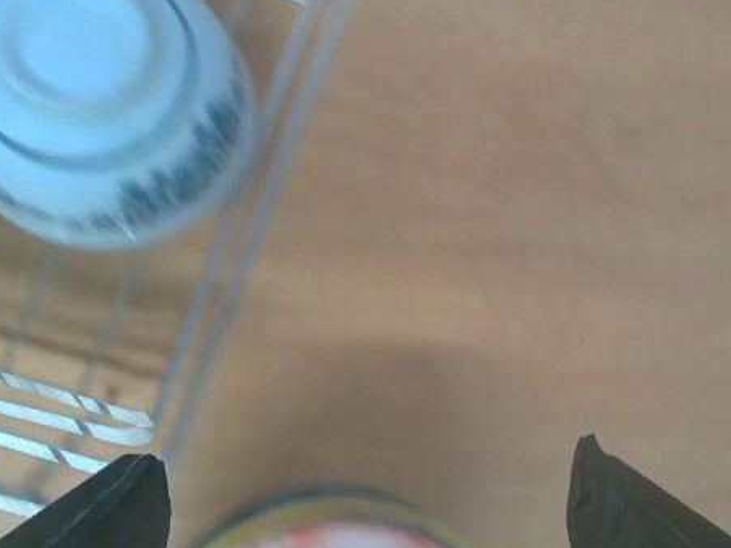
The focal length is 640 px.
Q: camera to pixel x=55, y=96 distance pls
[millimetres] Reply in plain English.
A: In this image, the depth of pixel x=55, y=96 is roughly 200mm.
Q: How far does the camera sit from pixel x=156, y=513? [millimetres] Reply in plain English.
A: From where the picture was taken, pixel x=156, y=513 is about 91mm away.
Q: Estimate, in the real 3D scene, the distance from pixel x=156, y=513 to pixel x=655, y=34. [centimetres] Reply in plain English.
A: The direct distance between pixel x=156, y=513 and pixel x=655, y=34 works out to 36.5cm.
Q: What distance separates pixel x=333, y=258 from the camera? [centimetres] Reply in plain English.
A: In this image, the depth of pixel x=333, y=258 is roughly 29.6cm.
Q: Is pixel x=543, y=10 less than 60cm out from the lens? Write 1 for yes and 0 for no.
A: 1
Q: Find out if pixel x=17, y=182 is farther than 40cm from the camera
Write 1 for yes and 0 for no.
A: 0
